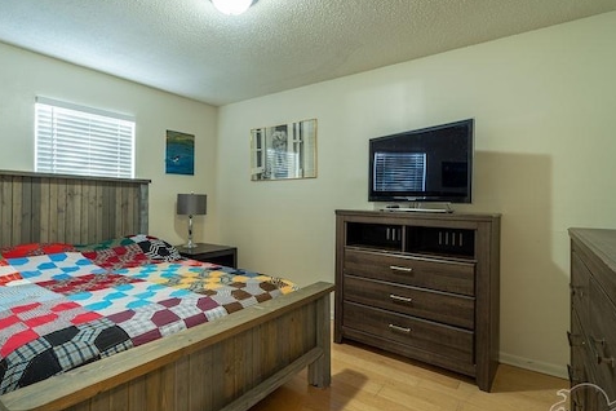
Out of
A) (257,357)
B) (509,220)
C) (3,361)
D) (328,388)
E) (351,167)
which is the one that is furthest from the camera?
(351,167)

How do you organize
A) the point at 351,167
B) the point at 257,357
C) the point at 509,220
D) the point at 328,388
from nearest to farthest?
the point at 257,357
the point at 328,388
the point at 509,220
the point at 351,167

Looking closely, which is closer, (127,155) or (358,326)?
(358,326)

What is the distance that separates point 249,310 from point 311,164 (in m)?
2.03

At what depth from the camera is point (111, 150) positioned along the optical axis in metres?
3.16

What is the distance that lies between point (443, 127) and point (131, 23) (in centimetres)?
232

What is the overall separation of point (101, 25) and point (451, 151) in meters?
2.62

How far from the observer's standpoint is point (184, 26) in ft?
7.31

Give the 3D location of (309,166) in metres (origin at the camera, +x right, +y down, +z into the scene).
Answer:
(-0.01, -0.42, 3.46)

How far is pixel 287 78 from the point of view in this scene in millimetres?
3266

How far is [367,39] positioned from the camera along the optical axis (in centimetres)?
251

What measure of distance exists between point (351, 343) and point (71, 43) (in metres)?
3.30

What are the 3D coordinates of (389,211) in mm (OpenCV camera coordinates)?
(606, 40, 2605)

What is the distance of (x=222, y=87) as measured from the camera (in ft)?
11.5

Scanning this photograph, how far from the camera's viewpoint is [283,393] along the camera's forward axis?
2081mm

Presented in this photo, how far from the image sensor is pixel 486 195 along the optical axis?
8.62 ft

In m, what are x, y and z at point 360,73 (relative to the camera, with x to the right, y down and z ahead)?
(0.48, -1.26, 3.16)

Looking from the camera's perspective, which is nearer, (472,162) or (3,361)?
(3,361)

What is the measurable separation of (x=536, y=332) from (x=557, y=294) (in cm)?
31

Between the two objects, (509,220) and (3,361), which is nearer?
(3,361)

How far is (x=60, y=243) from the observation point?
2633mm

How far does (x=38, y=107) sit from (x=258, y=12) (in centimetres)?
211

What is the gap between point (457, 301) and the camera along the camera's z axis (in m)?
2.30
